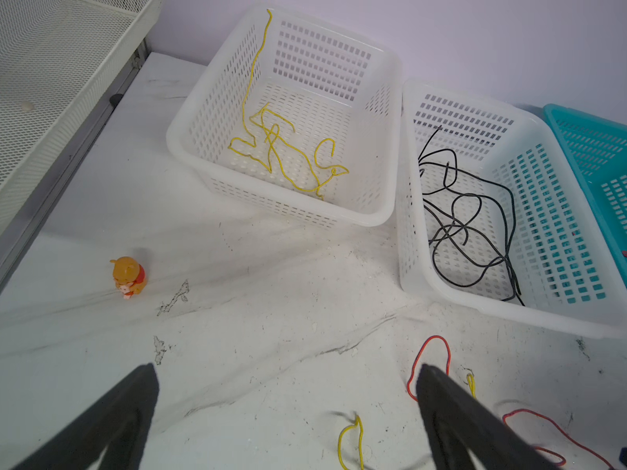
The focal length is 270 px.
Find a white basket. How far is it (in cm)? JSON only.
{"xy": [326, 75], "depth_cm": 49.2}
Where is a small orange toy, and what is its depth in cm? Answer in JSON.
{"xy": [130, 278], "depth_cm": 28.2}
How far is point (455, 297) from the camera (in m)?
0.262
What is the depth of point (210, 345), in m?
0.297
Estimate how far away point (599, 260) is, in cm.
33.0
